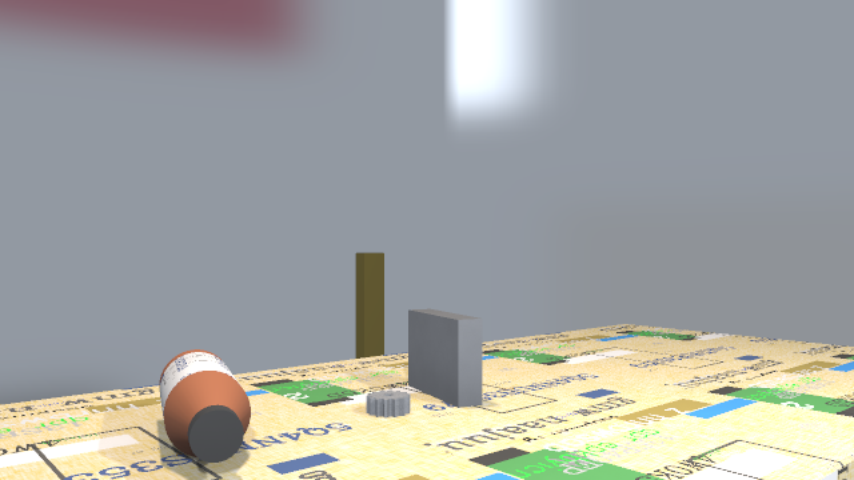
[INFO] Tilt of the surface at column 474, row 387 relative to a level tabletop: 90 deg
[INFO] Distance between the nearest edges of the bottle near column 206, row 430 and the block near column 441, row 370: 175 mm
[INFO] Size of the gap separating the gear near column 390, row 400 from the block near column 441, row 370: 41 mm
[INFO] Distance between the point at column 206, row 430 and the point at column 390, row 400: 181 mm
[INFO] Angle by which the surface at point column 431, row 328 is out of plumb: 0 deg
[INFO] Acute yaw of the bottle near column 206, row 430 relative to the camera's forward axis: 23 deg
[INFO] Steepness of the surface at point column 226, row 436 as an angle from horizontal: 90 deg
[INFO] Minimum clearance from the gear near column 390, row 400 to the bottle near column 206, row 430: 102 mm
